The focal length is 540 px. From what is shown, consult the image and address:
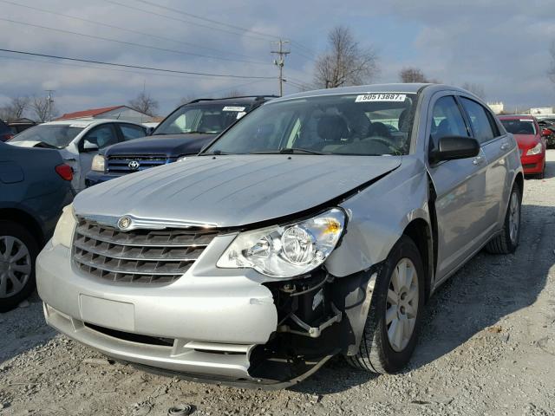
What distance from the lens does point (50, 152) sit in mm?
5023

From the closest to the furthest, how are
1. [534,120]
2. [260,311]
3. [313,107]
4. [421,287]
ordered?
[260,311] → [421,287] → [313,107] → [534,120]

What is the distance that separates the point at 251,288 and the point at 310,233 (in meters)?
0.38

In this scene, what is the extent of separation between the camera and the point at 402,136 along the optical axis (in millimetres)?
3648

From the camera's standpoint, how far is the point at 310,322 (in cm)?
248

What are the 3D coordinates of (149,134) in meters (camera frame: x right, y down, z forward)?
(-2.06, -1.18, 8.77)

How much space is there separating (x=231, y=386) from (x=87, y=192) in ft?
5.27

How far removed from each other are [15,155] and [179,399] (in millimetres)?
2872

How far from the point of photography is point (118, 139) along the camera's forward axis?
10.2 metres

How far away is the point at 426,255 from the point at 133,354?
1859 mm

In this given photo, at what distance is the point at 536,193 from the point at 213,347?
348 inches

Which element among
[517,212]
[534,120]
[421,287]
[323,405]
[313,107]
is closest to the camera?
[323,405]

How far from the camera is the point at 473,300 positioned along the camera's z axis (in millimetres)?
4301

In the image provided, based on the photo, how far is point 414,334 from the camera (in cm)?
327

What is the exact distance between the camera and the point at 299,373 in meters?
2.52

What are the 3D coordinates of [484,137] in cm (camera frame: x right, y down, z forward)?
(190, -65, 500)

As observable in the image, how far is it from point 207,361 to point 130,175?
1.67 metres

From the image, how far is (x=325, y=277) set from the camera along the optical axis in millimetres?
2500

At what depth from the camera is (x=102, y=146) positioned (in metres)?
9.82

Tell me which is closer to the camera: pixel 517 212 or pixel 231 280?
pixel 231 280

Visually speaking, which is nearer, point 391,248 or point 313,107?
point 391,248

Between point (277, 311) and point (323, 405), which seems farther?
point (323, 405)

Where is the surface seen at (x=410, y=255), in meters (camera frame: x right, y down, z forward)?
(0.76, 0.27, 3.11)
